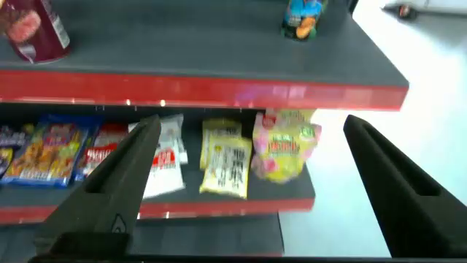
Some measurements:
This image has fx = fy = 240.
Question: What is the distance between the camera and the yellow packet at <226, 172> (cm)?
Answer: 69.9 centimeters or so.

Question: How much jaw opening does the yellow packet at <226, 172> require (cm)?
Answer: It measures about 12.0 centimeters.

